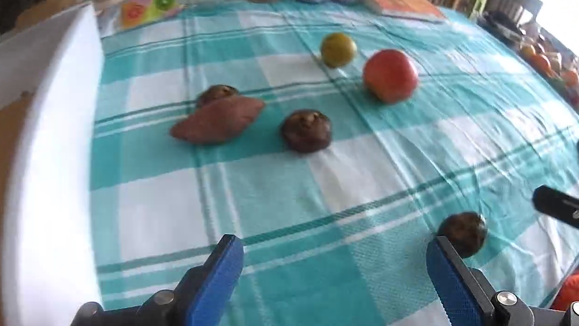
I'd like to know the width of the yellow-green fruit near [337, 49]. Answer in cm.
4.8
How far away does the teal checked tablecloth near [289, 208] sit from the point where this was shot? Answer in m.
0.225
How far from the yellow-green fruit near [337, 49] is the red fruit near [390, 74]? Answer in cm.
8.7
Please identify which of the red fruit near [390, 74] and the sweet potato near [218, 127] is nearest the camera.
sweet potato
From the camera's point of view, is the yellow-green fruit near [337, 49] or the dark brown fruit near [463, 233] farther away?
yellow-green fruit
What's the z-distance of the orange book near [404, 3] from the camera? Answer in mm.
594
